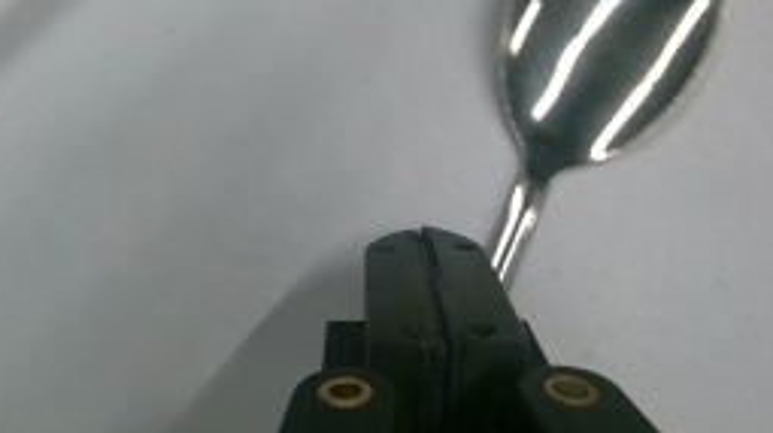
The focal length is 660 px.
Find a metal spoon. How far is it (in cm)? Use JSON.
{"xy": [607, 28], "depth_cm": 11.1}
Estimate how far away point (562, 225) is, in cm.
11.8
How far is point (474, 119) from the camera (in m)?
0.123
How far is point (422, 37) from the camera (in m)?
0.127
